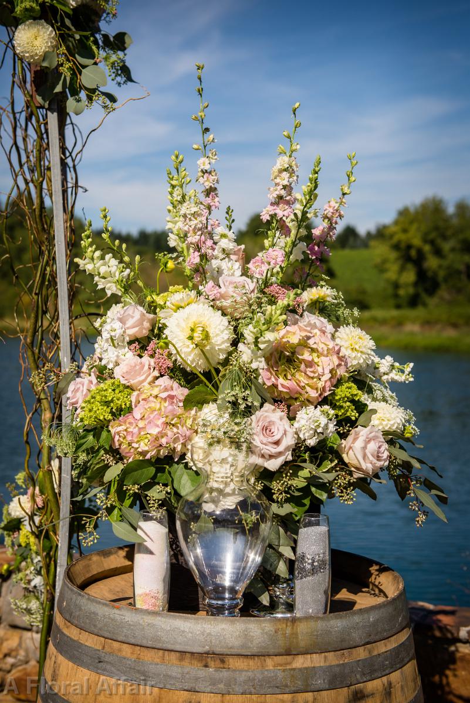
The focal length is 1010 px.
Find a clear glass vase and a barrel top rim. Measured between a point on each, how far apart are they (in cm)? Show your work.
Clear glass vase: pixel (223, 525), depth ≈ 163.2 cm
Barrel top rim: pixel (239, 620), depth ≈ 154.7 cm
Difference in the image plane ≈ 13.4 cm
Depth difference = 163.2 - 154.7 = 8.5 cm
Straight-line distance = √(difference in the image plane² + depth difference²) = √(13.4² + 8.5²) = 15.9 cm
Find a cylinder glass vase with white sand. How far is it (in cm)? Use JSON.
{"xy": [313, 566], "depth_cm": 168.3}
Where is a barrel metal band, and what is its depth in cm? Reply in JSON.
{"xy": [233, 676], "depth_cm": 153.1}
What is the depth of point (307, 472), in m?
1.742
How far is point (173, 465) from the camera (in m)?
1.783
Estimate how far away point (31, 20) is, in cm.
217.3
